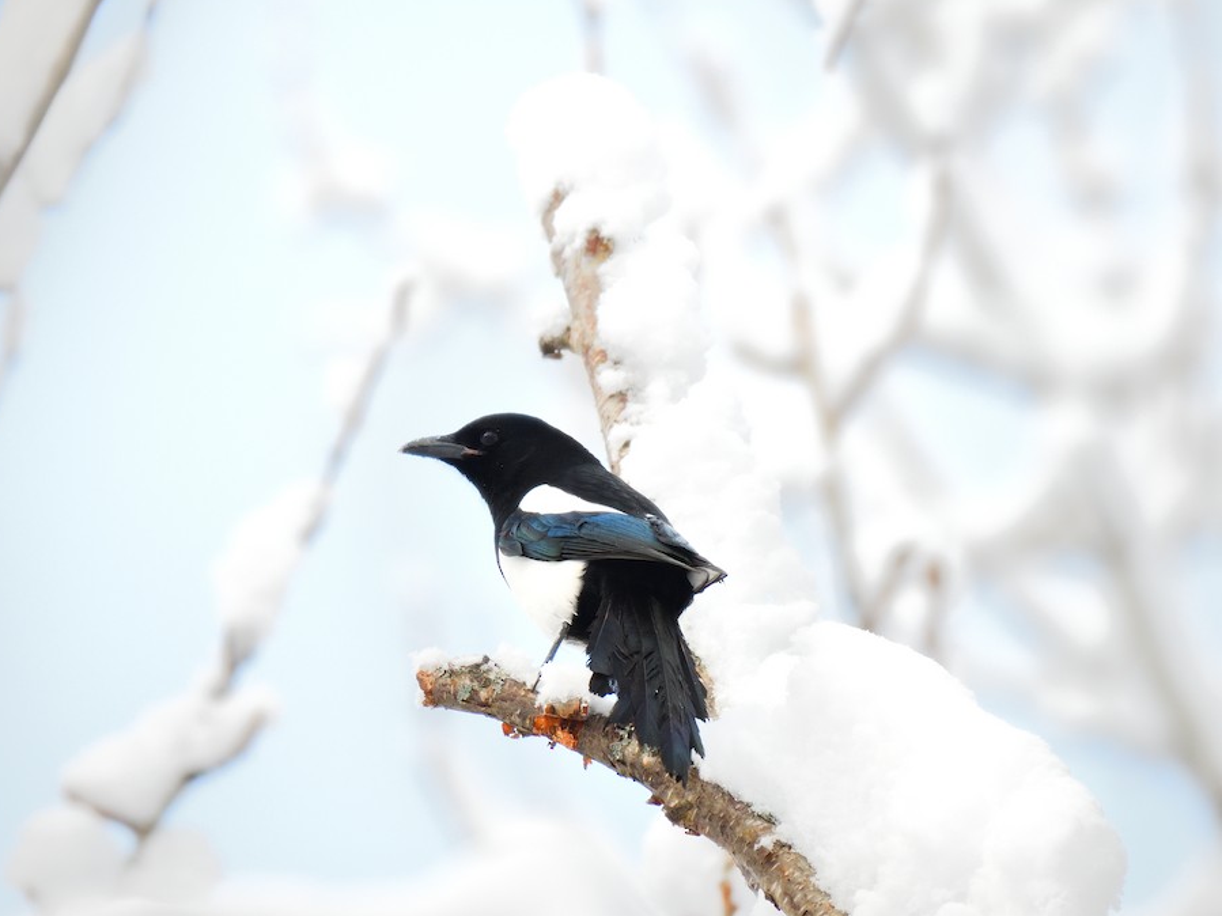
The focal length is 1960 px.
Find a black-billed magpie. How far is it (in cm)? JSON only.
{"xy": [591, 570], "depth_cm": 116.4}
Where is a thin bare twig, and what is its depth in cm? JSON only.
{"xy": [316, 523], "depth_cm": 126.6}
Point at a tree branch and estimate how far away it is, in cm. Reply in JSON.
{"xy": [784, 889], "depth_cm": 93.3}
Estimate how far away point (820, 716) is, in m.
0.95
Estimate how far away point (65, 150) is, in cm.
118.5
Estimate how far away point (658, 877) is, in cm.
117.6
